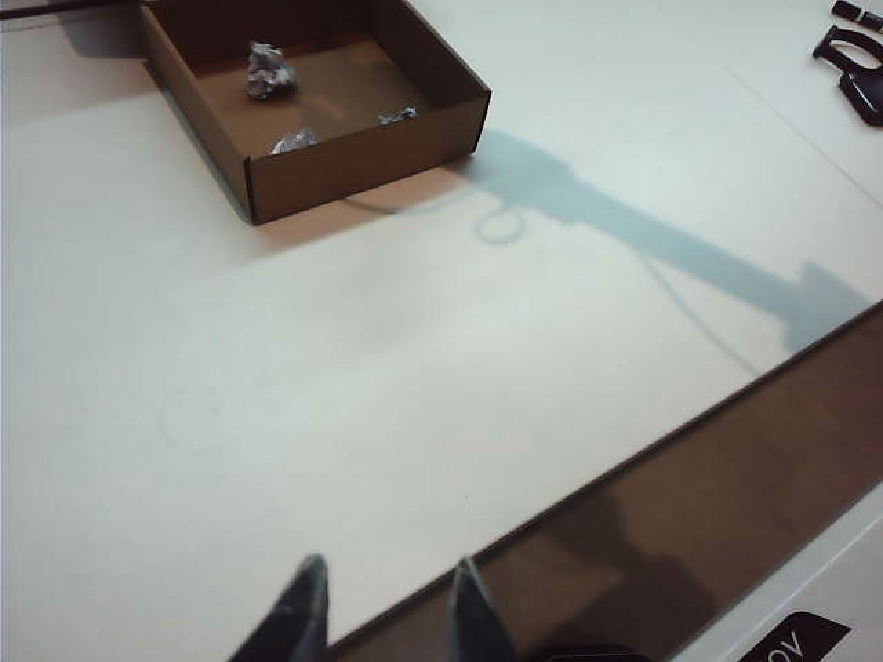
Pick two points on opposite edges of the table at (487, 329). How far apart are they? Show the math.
Physical span ≈ 59.9 cm
Edges: (9, 331), (833, 329)
Apparent span = √((833 - 9)² + (331 - 329)²) = 824 px
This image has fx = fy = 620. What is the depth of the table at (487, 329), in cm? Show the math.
Distance from the camera = focal length · physical span / apparent span = 620 · 59.9 / 824 = 45.1 cm
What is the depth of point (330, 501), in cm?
36.8
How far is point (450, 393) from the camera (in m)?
0.421
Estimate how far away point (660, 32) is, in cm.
71.4
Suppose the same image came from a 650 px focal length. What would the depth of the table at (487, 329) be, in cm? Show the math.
Distance from the camera = focal length · physical span / apparent span = 650 · 59.9 / 824 = 47.3 cm
